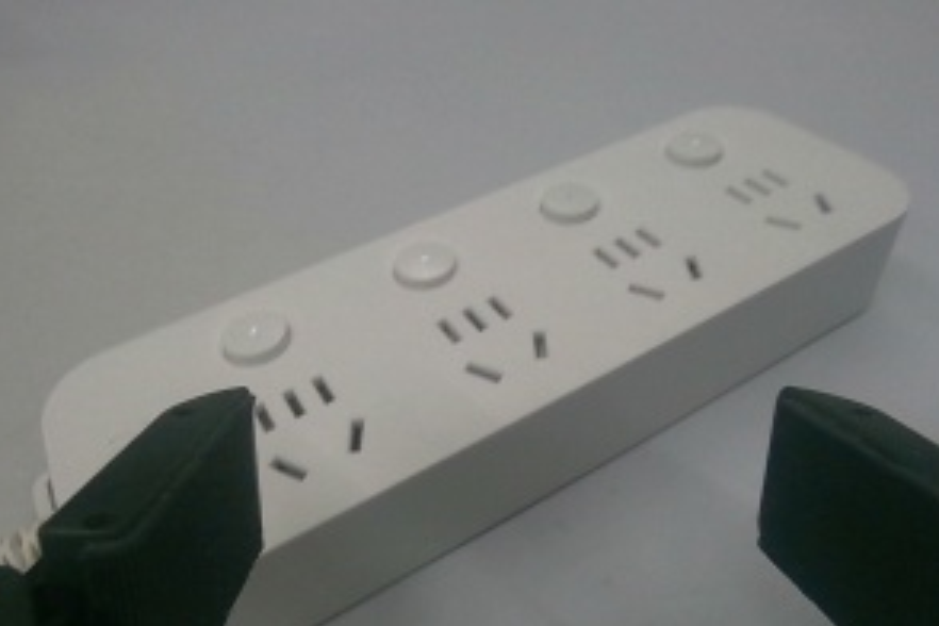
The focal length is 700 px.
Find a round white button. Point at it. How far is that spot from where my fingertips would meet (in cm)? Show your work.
Where the fingertips would meet: pixel (487, 436), depth ≈ 11.2 cm
Round white button: pixel (257, 333), depth ≈ 14.5 cm
Forward = object depth − fingertip depth = 14.5 − 11.2 = 3.3 cm
Right of the fingertips ≈ -4.6 cm
Down from the fingertips ≈ -1.9 cm
Straight-line distance = √(forward² + right² + down²) = √(3.3² + (-4.6)² + (-1.9)²) = 6.0 cm
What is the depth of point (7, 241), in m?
0.238
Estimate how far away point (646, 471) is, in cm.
15.4
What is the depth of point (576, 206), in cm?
16.5
